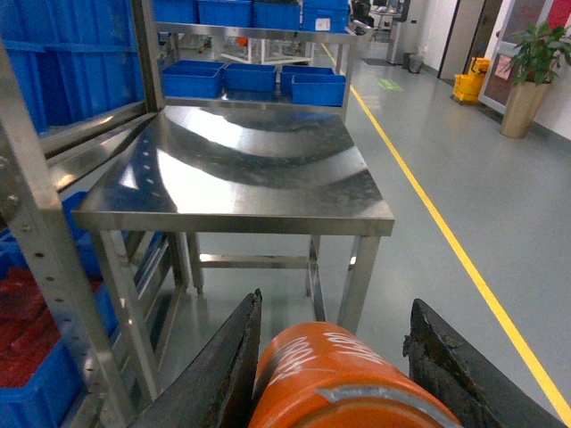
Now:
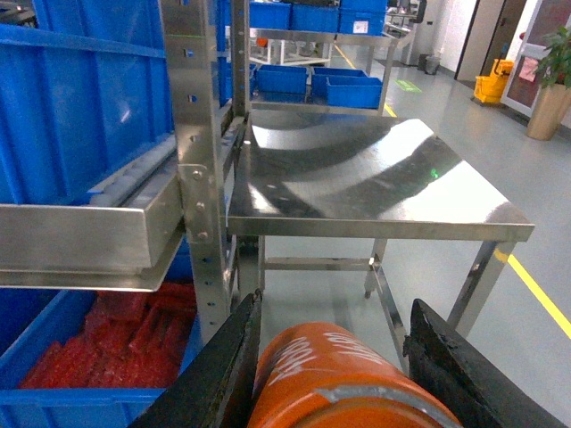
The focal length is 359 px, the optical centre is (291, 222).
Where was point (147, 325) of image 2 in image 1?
[38, 324]
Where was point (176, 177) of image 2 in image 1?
out of view
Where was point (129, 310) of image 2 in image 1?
[24, 309]
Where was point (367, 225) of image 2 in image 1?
[218, 219]
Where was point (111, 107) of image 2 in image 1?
out of view
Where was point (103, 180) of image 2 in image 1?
out of view
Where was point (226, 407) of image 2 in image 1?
on the gripper
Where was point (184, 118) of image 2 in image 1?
out of view
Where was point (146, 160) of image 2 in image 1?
out of view
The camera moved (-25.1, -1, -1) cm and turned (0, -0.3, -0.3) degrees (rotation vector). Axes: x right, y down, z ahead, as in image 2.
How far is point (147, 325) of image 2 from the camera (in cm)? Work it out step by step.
Same point in image 1: (38, 324)
Lens distortion: small
Corrected for the turn = (38, 324) rotated by (0, 0.3, 0.3) degrees = (40, 322)
Disparity in x = 40 − 147 = -107 px
Pixels from centre = 40 − 291 = -251 px
Depth = (focal length × move right − pixels from centre × move ahead) ÷ disparity = (359 × (-25.1) − (-251) × (-1)) ÷ (-107) = (-9010.9 − 251) ÷ (-107) = -9261.9 ÷ (-107) = 86.6 cm
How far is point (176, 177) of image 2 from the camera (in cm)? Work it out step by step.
Same point in image 1: out of view, so can't triangulate
Depth by eye ≈ 46.6 cm
